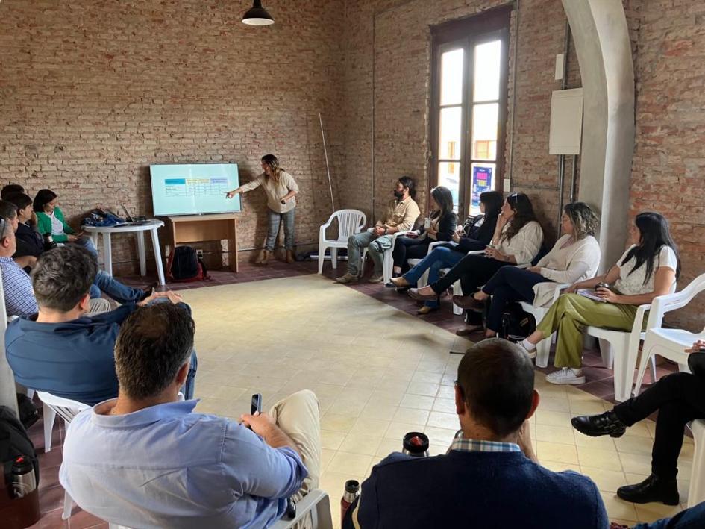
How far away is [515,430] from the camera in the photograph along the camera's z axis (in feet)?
4.60

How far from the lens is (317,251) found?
29.3 ft

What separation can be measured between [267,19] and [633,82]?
12.7 ft

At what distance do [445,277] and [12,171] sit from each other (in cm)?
537

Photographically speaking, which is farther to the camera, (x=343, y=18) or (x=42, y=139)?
(x=343, y=18)

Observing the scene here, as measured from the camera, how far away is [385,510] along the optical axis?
4.34 ft

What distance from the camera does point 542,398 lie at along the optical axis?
3.82 m

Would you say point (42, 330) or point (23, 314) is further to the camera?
point (23, 314)

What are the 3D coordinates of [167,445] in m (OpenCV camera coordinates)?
(-0.47, 0.46, 1.48)

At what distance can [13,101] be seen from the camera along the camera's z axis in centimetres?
692

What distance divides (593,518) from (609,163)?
3877 mm

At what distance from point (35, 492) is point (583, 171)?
4.32m

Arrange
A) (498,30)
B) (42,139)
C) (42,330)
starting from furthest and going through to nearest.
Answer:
(42,139)
(498,30)
(42,330)

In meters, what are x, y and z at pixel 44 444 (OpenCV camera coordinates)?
(-1.73, 1.01, 3.29)

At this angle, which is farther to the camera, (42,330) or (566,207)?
(566,207)

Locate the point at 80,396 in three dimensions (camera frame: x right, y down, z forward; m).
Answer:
(-1.11, 0.54, 2.39)

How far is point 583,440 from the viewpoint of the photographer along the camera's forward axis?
3.27m

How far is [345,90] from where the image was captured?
28.9 ft

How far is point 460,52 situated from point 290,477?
19.5 ft

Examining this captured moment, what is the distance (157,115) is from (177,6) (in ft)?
4.66

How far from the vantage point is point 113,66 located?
739cm

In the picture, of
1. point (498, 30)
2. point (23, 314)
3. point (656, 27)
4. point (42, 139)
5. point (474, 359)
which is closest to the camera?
point (474, 359)

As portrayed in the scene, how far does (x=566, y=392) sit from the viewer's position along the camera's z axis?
3.92 m
